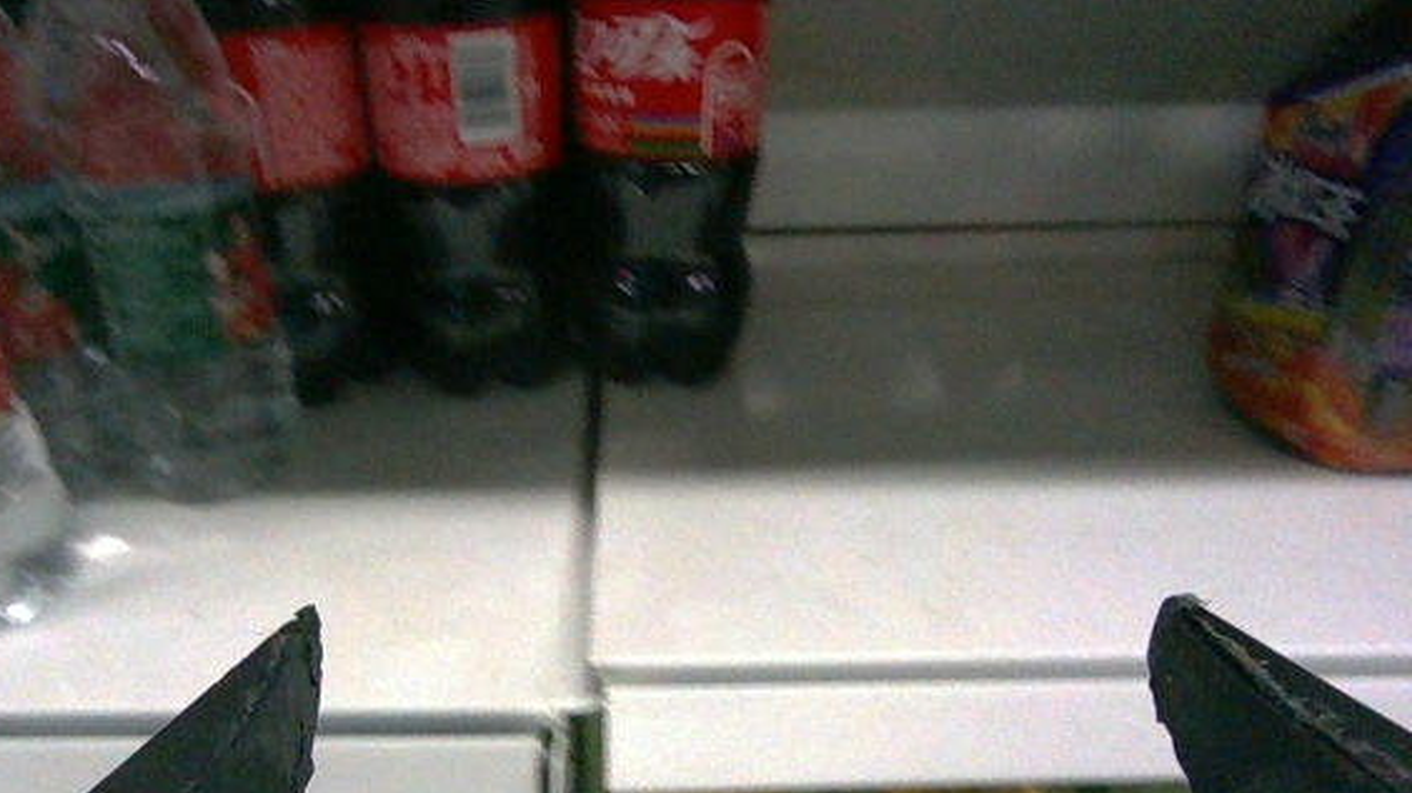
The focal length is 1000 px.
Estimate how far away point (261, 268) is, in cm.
37.1
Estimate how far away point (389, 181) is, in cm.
40.7
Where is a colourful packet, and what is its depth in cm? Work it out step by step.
Position in the image: (1325, 276)
Edges: (1310, 68), (1310, 459)
Size in pixels = 459 - 68 = 391 px
Physical size ≈ 14.6 cm
Depth = focal length * physical size / size in pixels = 1000 * 14.6 / 391 = 37.3 cm
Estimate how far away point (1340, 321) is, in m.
0.353
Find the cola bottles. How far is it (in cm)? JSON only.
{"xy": [489, 126], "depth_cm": 38.7}
